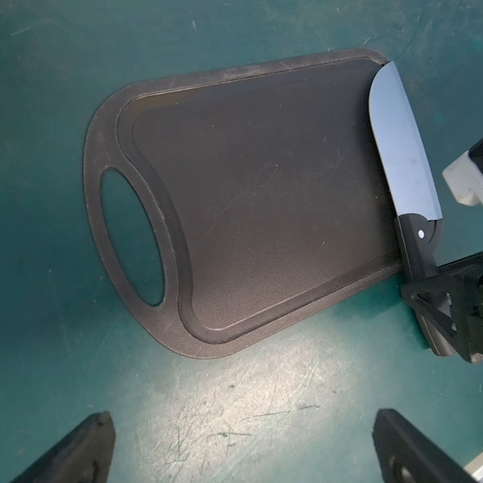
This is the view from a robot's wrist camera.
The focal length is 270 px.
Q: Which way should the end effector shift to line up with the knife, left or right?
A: right
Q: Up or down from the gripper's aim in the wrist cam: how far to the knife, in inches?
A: up by 2.9
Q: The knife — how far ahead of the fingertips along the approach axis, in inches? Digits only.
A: 8.6
